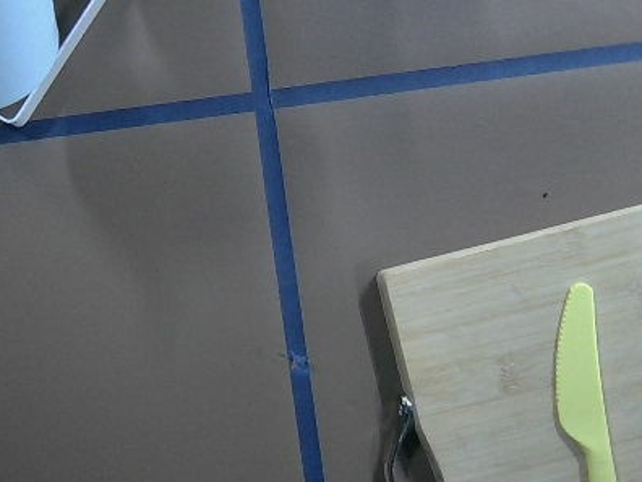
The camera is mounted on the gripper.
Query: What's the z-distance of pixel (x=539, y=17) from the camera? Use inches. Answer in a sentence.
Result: Measured from the camera, pixel (x=539, y=17) is 15.8in away.
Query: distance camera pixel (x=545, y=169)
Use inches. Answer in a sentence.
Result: The depth of pixel (x=545, y=169) is 15.7in.
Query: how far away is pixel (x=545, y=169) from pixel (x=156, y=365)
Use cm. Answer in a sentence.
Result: Pixel (x=545, y=169) lies at a distance from pixel (x=156, y=365) of about 22.1cm.
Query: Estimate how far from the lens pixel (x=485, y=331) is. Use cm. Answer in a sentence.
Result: Along the camera's viewing axis, pixel (x=485, y=331) is 37.8cm out.
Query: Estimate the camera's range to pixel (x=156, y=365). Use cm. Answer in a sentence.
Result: The distance from the camera to pixel (x=156, y=365) is 37.1cm.
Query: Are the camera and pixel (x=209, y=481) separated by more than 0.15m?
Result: yes
